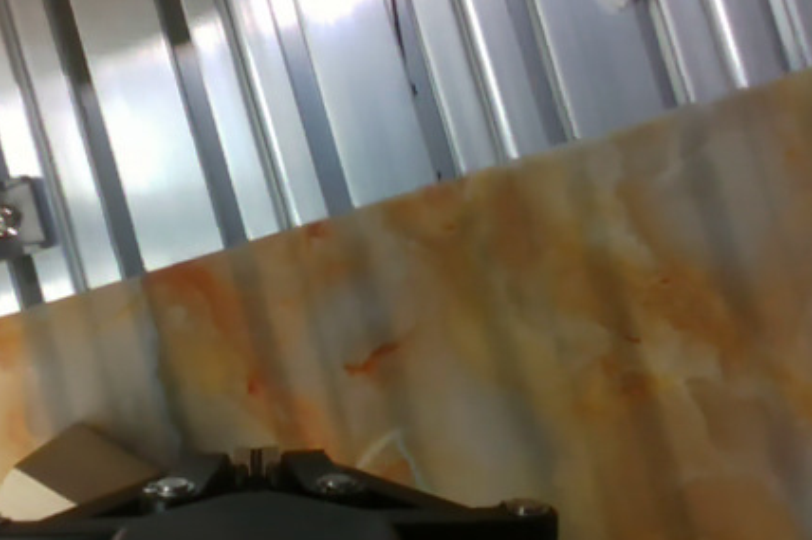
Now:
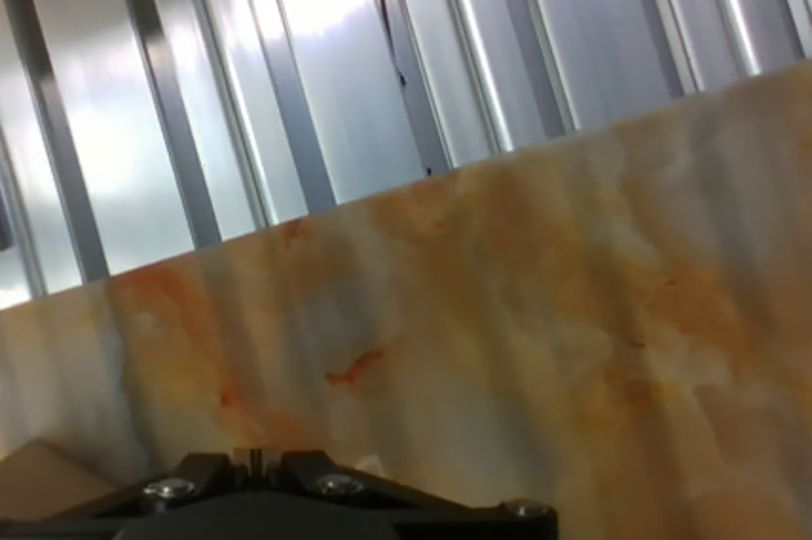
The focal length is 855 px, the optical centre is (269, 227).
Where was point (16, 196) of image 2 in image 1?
[59, 197]
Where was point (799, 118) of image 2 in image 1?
[787, 128]
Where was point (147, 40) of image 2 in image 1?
[177, 52]
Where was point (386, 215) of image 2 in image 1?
[399, 217]
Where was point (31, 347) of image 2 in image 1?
[75, 337]
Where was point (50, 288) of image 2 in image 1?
[91, 283]
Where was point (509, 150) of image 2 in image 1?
[513, 157]
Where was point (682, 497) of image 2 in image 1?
[672, 479]
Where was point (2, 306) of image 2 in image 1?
[49, 299]
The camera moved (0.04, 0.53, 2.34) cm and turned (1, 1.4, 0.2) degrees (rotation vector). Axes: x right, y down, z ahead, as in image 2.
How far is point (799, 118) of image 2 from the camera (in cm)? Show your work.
Match in image 1: (787, 128)
Lens distortion: small
Corrected for the turn = (787, 128) rotated by (-1, -1.4, -0.2) degrees = (758, 143)
Disparity in x = 758 - 799 = -41 px
Pixels from centre = 758 - 269 = 489 px
Depth = (focal length * move right - pixels from centre * move ahead) / disparity = (855 * 0.04 - 489 * 2.34) / (-41) = (34.2 - 1144.26) / (-41) = -1110.06 / (-41) = 27.1 cm
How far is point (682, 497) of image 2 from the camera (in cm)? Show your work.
Match in image 1: (672, 479)
Lens distortion: small
Corrected for the turn = (672, 479) rotated by (-1, -1.4, -0.2) degrees = (650, 491)
Disparity in x = 650 - 682 = -32 px
Pixels from centre = 650 - 269 = 381 px
Depth = (focal length * move right - pixels from centre * move ahead) / disparity = (855 * 0.04 - 381 * 2.34) / (-32) = (34.2 - 891.54) / (-32) = -857.34 / (-32) = 26.8 cm
